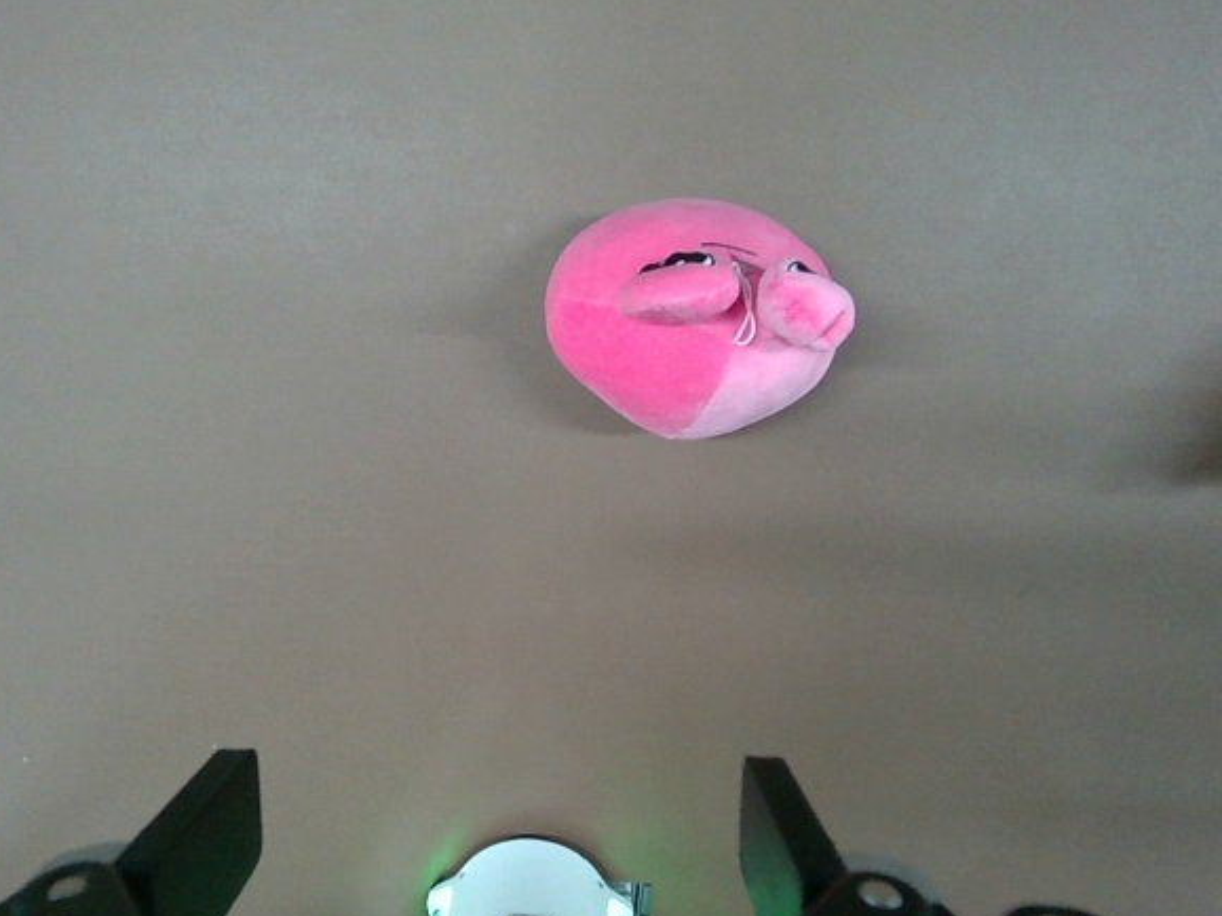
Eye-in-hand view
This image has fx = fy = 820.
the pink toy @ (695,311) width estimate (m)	0.16
